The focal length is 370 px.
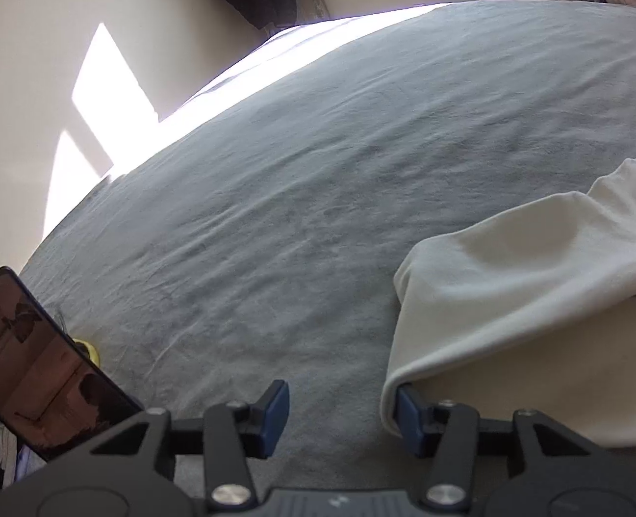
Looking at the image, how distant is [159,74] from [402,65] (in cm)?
148.5

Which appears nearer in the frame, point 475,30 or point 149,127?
point 475,30

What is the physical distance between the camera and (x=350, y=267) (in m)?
0.246

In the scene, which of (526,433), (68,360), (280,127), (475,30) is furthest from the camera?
(475,30)

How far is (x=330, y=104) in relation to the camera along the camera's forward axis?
1.641 feet

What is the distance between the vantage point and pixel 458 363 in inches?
5.29

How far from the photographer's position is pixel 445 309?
16.2 centimetres

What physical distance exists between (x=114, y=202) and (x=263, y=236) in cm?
41.8

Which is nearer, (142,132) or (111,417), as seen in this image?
(111,417)

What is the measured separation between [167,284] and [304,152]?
20.6cm

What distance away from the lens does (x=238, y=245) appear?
320 millimetres

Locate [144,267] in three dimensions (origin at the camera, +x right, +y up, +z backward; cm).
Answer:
(-18.9, -0.5, -36.9)

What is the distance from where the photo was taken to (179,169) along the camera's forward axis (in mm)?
548

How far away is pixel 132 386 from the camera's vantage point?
255mm

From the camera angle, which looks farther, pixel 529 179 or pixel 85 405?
pixel 529 179

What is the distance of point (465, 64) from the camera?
474mm

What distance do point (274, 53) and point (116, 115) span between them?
80.8 cm

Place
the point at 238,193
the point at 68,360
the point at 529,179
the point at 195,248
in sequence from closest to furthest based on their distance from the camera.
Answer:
the point at 68,360 < the point at 529,179 < the point at 195,248 < the point at 238,193

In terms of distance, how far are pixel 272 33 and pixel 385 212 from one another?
6.967 feet

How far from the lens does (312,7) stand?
2.006 metres

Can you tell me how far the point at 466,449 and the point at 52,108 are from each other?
1.621m

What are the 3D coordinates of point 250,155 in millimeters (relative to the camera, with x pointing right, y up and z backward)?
(-89, 137, -466)

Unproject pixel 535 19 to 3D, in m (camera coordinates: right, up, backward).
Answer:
(0.502, 0.599, -0.627)
